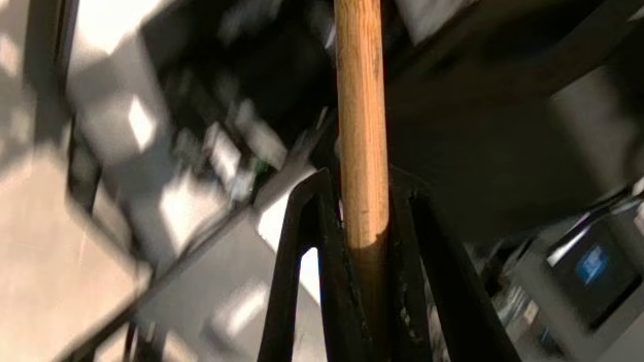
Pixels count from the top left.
(1) Give the depth of the spot at (x=252, y=55) relative to the camera.
Solution: 77.4 centimetres.
(2) How far from the camera would you say the spot at (x=19, y=55) is?
Solution: 87.1 centimetres.
(3) Tell me how far into the scene the spot at (x=6, y=21) sits, measured from the camera.
Solution: 84.8 centimetres.
